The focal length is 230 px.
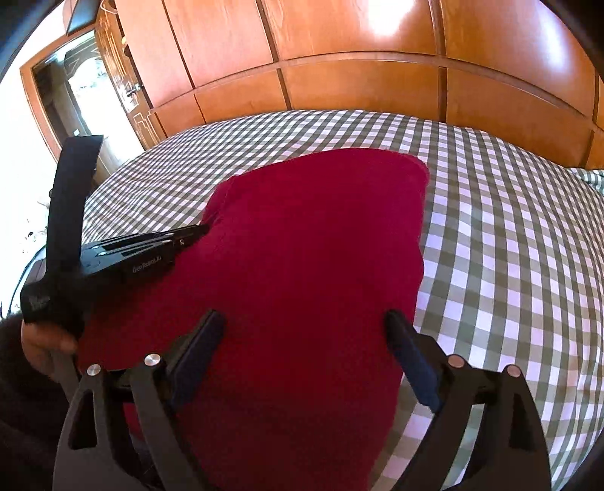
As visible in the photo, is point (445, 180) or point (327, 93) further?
point (327, 93)

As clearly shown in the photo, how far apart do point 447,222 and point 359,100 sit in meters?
0.395

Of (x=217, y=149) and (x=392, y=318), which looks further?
(x=217, y=149)

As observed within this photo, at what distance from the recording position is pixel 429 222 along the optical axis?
19.8 cm

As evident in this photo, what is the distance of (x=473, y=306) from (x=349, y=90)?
0.499 metres

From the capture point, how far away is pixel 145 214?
0.343m

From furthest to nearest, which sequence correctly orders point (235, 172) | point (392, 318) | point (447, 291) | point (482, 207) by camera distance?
1. point (235, 172)
2. point (482, 207)
3. point (447, 291)
4. point (392, 318)

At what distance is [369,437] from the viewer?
0.259 feet

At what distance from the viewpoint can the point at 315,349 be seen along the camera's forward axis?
10.6 cm

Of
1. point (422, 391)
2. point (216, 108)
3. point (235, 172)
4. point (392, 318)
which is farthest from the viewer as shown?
point (216, 108)

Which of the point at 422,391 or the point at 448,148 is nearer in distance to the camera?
the point at 422,391

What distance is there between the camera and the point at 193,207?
0.307 metres

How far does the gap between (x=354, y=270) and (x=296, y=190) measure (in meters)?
0.085

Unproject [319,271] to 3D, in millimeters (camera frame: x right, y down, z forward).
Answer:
(15, 12, 131)

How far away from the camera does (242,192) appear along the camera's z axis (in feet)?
0.660

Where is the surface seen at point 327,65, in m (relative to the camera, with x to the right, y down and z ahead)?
(0.076, -0.421, 0.398)

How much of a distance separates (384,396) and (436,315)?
3.44 inches

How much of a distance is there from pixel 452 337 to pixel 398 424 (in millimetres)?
72

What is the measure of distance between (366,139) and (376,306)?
306 millimetres

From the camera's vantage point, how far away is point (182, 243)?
16.6 centimetres

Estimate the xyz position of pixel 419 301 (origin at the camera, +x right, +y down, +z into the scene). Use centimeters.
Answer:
(9.7, 3.9, 15.6)

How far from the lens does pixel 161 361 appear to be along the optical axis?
0.215 ft

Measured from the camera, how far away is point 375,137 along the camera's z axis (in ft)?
1.070
